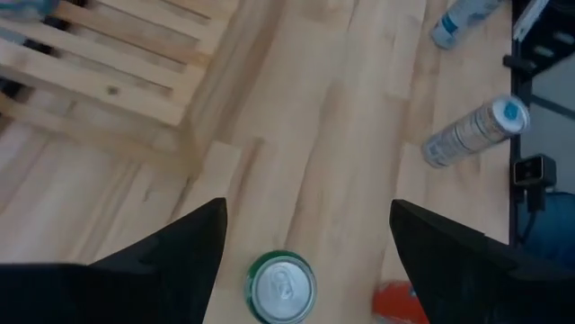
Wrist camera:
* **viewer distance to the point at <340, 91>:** 468 mm.
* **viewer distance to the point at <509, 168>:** 488 mm.
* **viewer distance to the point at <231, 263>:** 357 mm.
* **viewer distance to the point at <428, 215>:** 90 mm.
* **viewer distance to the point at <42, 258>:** 319 mm.
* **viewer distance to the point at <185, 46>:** 247 mm.
